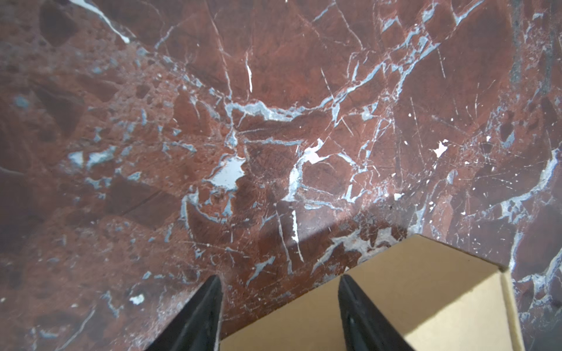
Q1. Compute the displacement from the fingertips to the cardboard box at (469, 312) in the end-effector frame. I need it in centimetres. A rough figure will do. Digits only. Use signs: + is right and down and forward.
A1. [8, 0, -1]

